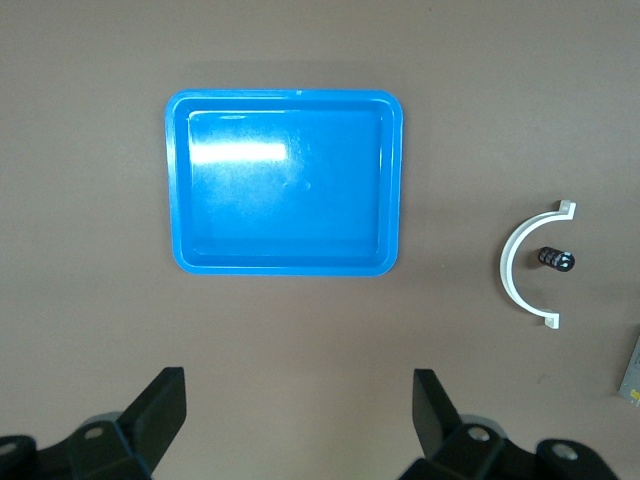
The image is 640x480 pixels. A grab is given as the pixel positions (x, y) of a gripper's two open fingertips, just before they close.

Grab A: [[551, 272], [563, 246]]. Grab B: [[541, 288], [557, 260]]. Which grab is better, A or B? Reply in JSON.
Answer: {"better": "A", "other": "finger_hits_object"}

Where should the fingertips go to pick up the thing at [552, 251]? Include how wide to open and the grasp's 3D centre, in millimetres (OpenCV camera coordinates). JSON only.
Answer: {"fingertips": [[546, 272], [560, 242]], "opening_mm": 50, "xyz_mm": [348, 21, 582]}

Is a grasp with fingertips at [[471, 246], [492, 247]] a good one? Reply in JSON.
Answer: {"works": false, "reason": "misses"}

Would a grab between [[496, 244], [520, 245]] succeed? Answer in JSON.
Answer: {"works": true}

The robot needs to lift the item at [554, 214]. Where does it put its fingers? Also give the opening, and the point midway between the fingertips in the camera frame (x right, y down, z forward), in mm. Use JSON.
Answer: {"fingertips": [[496, 289], [513, 270]], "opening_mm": 38, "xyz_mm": [284, 56, 603]}

